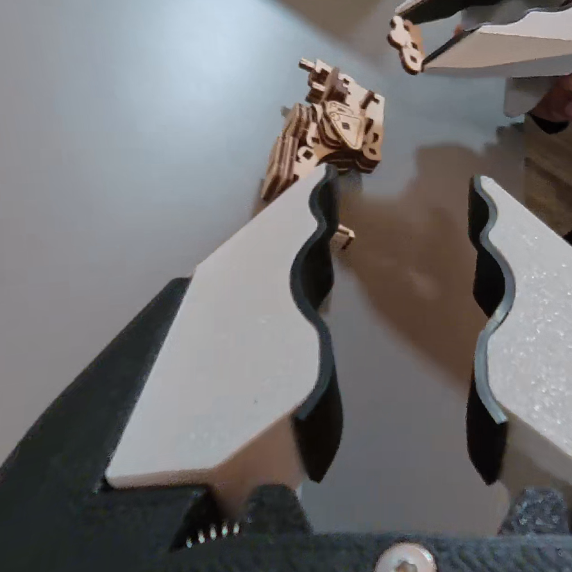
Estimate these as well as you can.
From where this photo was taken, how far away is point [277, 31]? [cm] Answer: 24.4 cm
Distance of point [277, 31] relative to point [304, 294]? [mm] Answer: 192 mm
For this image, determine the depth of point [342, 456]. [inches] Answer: 6.5 in
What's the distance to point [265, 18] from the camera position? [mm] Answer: 243 mm
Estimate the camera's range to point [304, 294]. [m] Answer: 0.097 m
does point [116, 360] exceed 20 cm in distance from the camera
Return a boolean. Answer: false
